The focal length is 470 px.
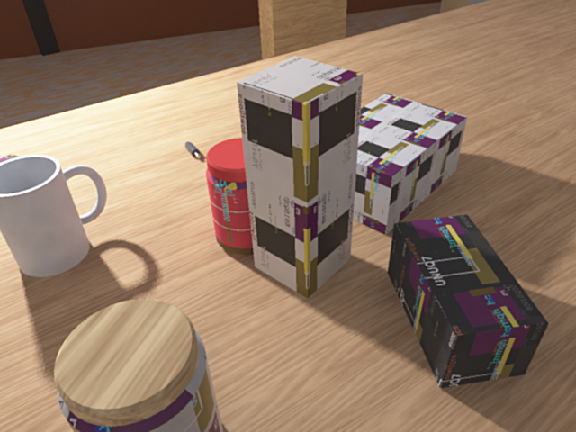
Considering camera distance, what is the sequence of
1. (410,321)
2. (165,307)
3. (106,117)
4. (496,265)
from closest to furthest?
(165,307) → (496,265) → (410,321) → (106,117)

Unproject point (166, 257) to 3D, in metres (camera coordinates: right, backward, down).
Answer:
(-0.129, -0.501, 0.044)

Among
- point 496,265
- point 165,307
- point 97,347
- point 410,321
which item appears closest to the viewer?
point 97,347

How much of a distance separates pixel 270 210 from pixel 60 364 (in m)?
0.211

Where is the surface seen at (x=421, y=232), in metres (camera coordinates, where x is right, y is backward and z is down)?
(0.119, -0.422, 0.015)

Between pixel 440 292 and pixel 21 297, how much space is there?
1.279ft

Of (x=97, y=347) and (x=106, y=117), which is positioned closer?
(x=97, y=347)

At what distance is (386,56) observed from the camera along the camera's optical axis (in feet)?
3.143

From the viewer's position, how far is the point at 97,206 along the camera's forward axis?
519 millimetres

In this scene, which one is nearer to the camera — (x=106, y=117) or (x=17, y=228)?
(x=17, y=228)

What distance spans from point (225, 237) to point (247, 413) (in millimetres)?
183

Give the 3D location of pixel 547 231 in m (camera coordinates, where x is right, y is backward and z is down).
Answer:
(0.282, -0.516, 0.017)

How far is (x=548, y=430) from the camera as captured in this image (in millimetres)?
343

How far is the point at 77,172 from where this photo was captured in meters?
0.484

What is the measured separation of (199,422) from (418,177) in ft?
1.168

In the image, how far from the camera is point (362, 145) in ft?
1.712

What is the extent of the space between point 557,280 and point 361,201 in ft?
0.674

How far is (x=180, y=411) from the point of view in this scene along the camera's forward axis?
25.8 cm

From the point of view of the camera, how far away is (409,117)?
1.875ft

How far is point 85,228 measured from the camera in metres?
0.545

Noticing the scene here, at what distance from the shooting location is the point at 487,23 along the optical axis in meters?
1.107

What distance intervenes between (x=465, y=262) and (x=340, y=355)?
0.423 ft

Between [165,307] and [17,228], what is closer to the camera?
[165,307]
